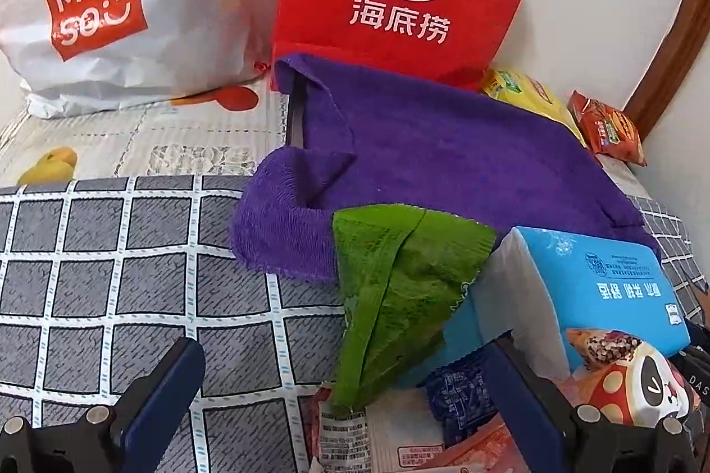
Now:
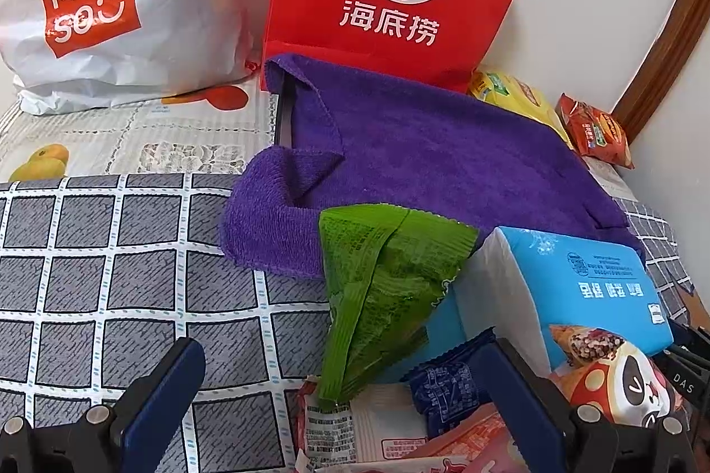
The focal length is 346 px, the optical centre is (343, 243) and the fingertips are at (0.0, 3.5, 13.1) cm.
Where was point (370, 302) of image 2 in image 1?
[387, 306]
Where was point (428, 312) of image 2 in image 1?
[447, 316]
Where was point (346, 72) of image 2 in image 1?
[357, 70]
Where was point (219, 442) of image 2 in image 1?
[230, 449]
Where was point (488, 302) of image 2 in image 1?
[507, 305]
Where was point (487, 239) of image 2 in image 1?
[505, 239]
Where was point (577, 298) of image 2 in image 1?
[596, 299]
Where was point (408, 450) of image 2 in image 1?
[424, 458]
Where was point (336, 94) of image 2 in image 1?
[347, 93]
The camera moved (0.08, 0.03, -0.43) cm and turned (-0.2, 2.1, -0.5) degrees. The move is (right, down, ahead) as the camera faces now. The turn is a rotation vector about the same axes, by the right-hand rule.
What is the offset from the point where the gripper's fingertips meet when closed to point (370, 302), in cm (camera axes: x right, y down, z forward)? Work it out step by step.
Match in image 1: (387, 306)
Lens distortion: small
Corrected for the turn = (387, 306) rotated by (0.2, -2.1, 0.5) degrees = (374, 305)
Disparity in x = 374 − 370 = 4 px, too small to triangulate
Depth by eye ≈ 12.7 cm
Right of the camera = (x − centre x) × depth / focal length = (370 − 343) × 12.7 / 346 = 1.0 cm
Down from the camera = (y − centre y) × depth / focal length = (302 − 243) × 12.7 / 346 = 2.2 cm
From the fingertips = (right, down, depth) − fingertips = (1.0, 2.2, 12.7) − (0.0, 3.5, 13.1) = (1.0, -1.3, -0.4) cm
Would the fingertips close on that exact spot? maybe
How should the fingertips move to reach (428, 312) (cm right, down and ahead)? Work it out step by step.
Match in image 1: (447, 316)
Lens distortion: small
Corrected for the turn = (447, 316) rotated by (0.2, -2.1, 0.5) degrees = (433, 315)
Disparity in x = 433 − 428 = 5 px, too small to triangulate
Depth by eye ≈ 12.2 cm
Right of the camera = (x − centre x) × depth / focal length = (428 − 343) × 12.2 / 346 = 3.0 cm
Down from the camera = (y − centre y) × depth / focal length = (312 − 243) × 12.2 / 346 = 2.4 cm
From the fingertips = (right, down, depth) − fingertips = (3.0, 2.4, 12.2) − (0.0, 3.5, 13.1) = (3.0, -1.1, -0.9) cm
Would the fingertips close on that exact spot? maybe
